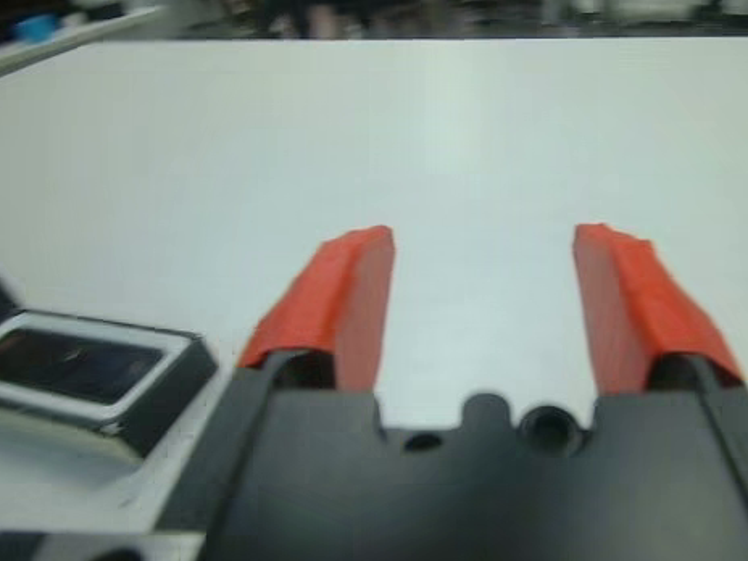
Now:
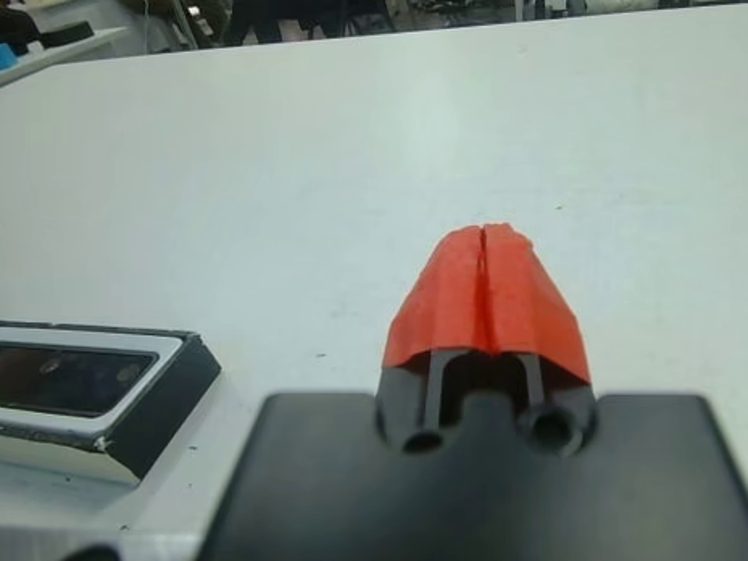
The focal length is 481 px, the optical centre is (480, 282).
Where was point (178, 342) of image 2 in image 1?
[186, 341]
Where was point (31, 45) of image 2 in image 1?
[68, 19]
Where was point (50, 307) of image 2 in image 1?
[73, 292]
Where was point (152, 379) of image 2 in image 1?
[161, 374]
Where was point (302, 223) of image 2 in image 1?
[308, 231]
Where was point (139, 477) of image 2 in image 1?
[142, 459]
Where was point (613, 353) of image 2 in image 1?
[572, 387]
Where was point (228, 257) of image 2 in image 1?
[237, 258]
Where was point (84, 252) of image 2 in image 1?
[107, 240]
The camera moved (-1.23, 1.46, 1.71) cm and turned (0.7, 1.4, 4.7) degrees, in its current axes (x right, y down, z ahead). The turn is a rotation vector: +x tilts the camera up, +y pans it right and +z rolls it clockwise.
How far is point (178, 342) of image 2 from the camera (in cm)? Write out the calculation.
Same point in image 1: (186, 341)
Lens distortion: small
Without the rotation = (186, 341) rotated by (-0.7, -1.4, -4.7) degrees = (175, 373)
Shift in y = 373 − 342 = 31 px
Pixels from centre = 373 − 282 = 91 px
Depth = (focal length × move down − pixels from centre × move ahead) / shift = (481 × 1.46 − 91 × 1.71) / 31 = (702.26 − 155.61) / 31 = 546.65 / 31 = 17.6 cm
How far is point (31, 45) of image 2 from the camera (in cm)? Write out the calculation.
Same point in image 1: (68, 19)
Lens distortion: too large to triangulate
Estimated depth ≈ 94.1 cm
